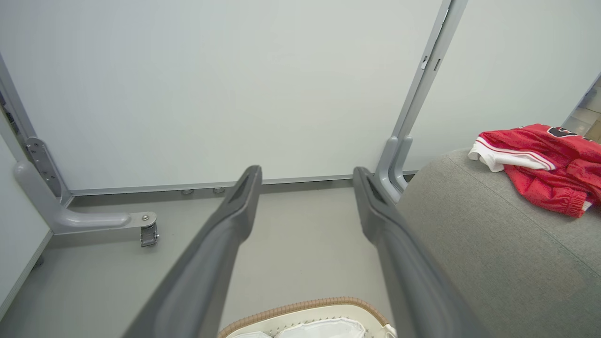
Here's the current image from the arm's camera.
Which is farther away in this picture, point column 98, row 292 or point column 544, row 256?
Looks like point column 98, row 292.
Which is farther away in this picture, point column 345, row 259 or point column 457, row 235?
Looks like point column 345, row 259.
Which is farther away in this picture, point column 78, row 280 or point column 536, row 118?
Looks like point column 536, row 118.
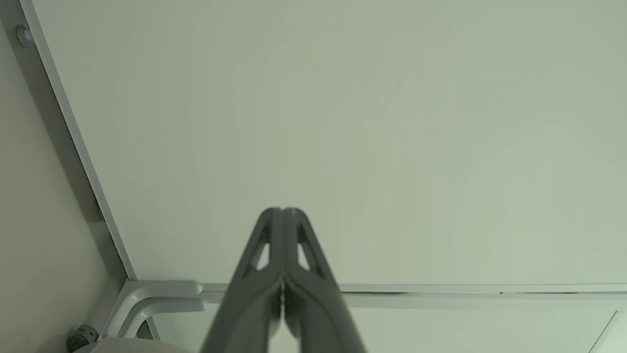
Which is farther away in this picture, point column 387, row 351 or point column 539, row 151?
Looks like point column 387, row 351.
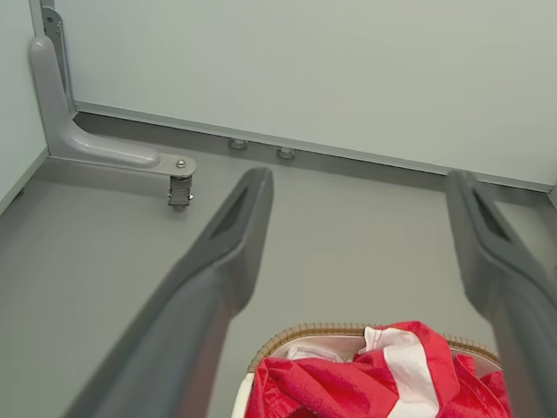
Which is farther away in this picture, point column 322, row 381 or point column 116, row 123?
Looks like point column 116, row 123.
